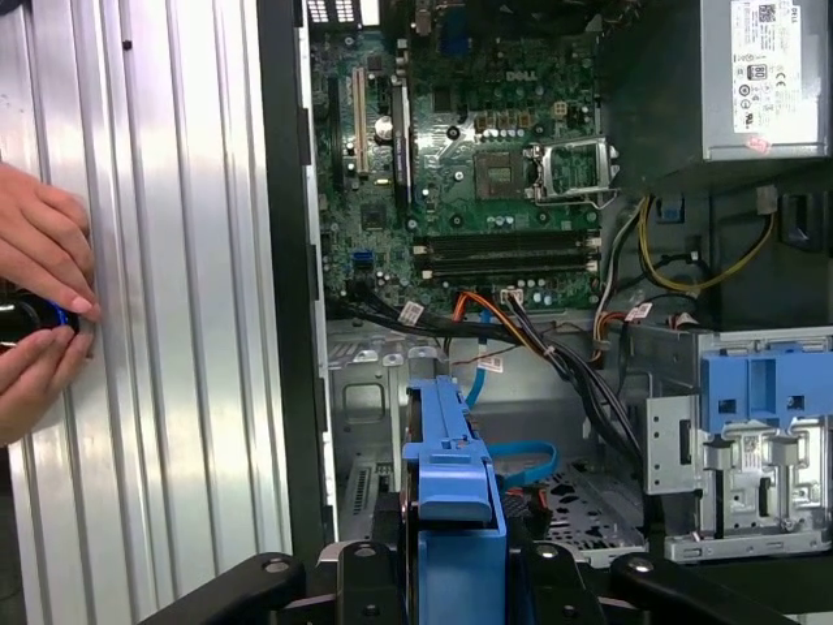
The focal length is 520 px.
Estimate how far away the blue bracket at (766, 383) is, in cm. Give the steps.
Physical size ≈ 4.6 cm
Opposite edges: (765, 351), (768, 424)
Size in the image = √((768 - 765)² + (424 - 351)²) = 73 px
Distance = focal length × physical size / size in the image = 520 × 4.6 / 73 = 32.8 cm
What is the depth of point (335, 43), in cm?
43.4
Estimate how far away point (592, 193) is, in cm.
43.7
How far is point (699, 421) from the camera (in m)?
0.317
